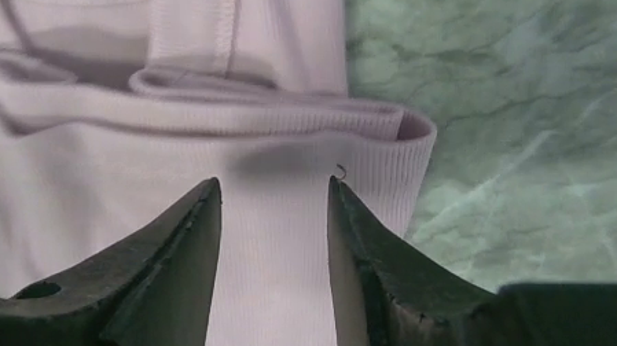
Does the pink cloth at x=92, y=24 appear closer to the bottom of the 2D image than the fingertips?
no
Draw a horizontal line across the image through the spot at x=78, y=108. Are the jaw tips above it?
no
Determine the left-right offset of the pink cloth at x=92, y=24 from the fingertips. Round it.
6 cm left
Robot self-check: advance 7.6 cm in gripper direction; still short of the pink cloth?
no
